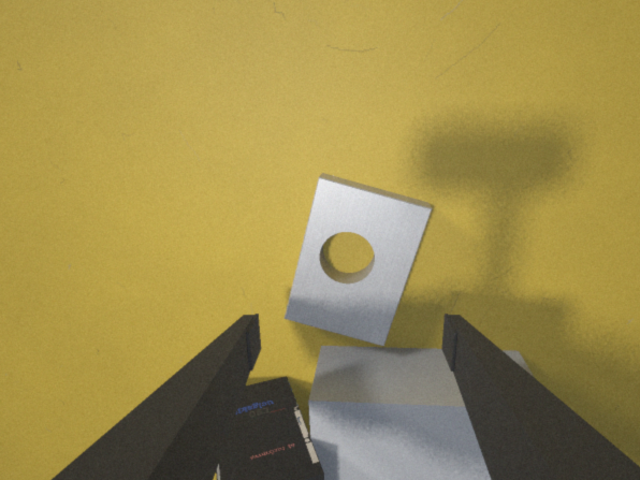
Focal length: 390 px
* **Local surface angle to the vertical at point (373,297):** 90 deg
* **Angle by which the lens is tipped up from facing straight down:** 19 deg
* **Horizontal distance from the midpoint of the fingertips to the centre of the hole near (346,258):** 2.5 centimeters
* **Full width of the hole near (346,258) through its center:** 2.7 centimeters
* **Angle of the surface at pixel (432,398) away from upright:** 0 deg
